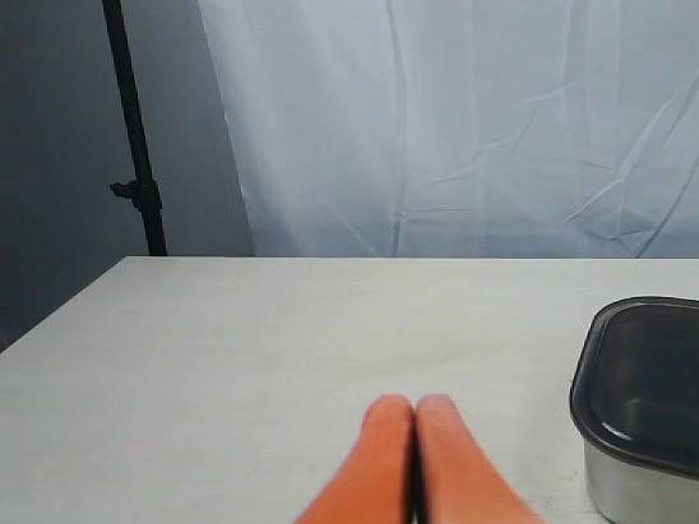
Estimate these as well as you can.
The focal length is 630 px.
| the lid located at (698,389) lateral offset from jaws (inches) | 7.7 to the right |
| remaining stroke from the fingertips to the lid located at (698,389) (inches) | 10.8 |
